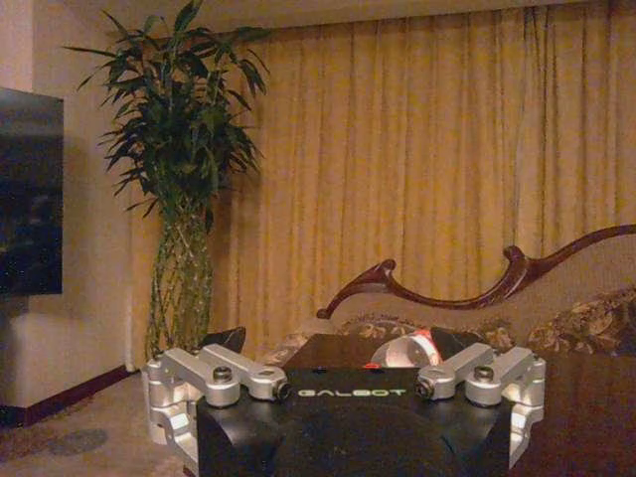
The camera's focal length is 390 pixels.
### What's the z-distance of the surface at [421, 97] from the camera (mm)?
Somewhere near 2328 mm.

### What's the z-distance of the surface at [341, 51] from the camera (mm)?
Somewhere near 2420 mm.

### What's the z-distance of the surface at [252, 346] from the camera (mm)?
Somewhere near 2501 mm.

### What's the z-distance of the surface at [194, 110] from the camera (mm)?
Somewhere near 1837 mm.

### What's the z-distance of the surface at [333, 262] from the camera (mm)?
Somewhere near 2454 mm.

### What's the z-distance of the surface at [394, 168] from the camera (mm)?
Somewhere near 2358 mm.

